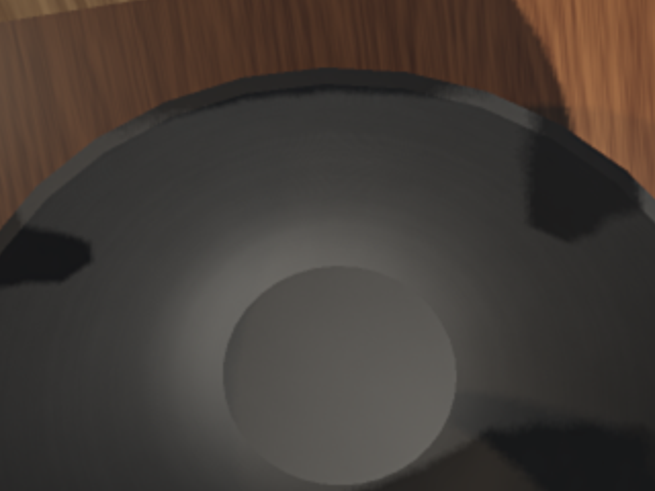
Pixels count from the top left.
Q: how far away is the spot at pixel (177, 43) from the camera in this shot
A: 18.3 centimeters
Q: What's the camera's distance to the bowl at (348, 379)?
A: 19.8 centimeters
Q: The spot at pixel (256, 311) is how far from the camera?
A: 19.4 centimeters
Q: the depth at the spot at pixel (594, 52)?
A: 18.1 centimeters
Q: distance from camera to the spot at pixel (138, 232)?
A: 16.1 centimeters
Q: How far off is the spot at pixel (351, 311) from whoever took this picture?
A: 19.3 centimeters
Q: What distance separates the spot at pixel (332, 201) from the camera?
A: 17.7 centimeters
